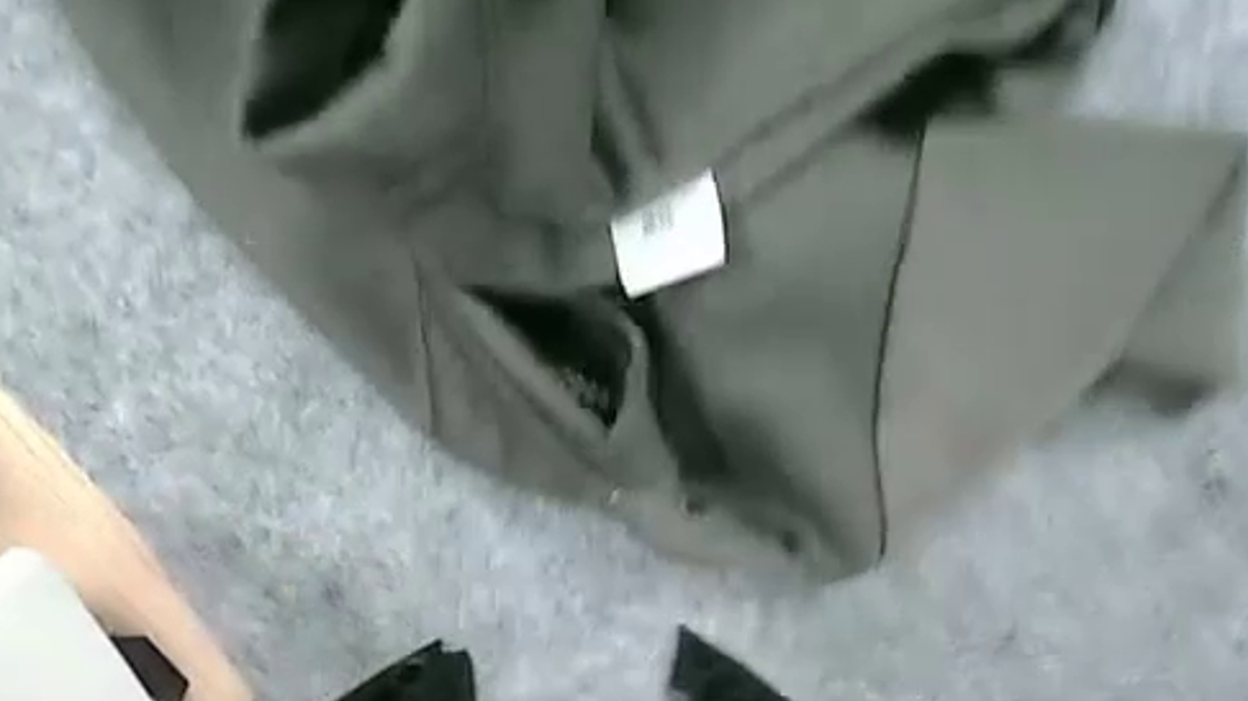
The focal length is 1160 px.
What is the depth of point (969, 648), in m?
0.225
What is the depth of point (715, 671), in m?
0.128
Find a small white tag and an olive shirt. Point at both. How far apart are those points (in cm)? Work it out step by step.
Small white tag: pixel (666, 232), depth ≈ 18.8 cm
Olive shirt: pixel (1013, 247), depth ≈ 19.1 cm
Offset across the image ≈ 5.7 cm
Depth offset = 19.1 - 18.8 = 0.3 cm
Total distance = √(offset across the image² + depth offset²) = √(5.7² + 0.3²) = 5.7 cm
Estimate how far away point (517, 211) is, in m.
0.187
